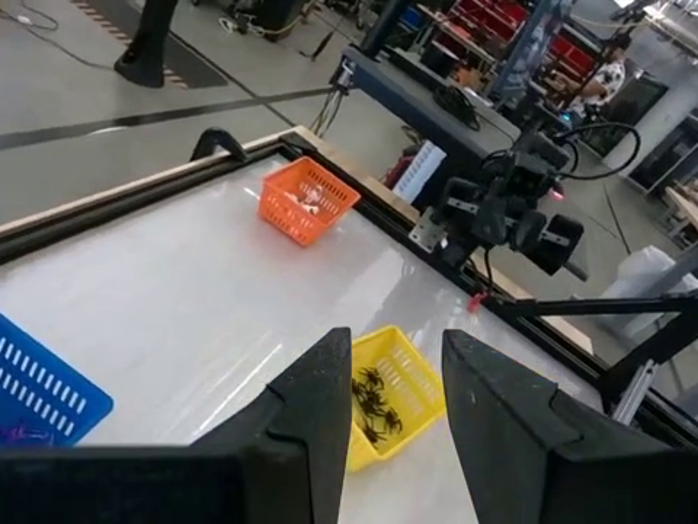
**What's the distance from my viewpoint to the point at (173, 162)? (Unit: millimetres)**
2306 mm

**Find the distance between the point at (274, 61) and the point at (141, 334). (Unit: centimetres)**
417.8 cm

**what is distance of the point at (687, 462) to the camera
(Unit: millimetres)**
37 mm

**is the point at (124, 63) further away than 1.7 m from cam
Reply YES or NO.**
YES

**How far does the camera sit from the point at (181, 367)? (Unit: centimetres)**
43.2 cm

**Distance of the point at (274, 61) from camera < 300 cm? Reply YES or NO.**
NO

